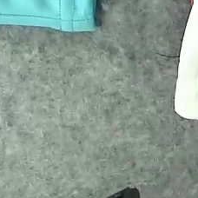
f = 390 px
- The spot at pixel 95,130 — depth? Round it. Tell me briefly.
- Looks like 23 centimetres.
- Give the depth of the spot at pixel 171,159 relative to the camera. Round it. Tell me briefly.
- I'd say 23 centimetres.
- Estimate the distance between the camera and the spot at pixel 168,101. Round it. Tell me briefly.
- About 22 centimetres.
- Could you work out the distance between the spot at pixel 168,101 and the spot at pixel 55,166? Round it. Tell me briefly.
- Best guess: 7 centimetres.
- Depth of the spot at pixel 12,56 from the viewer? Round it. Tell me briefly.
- 23 centimetres, roughly.
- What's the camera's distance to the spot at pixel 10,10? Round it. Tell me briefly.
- Close to 21 centimetres.
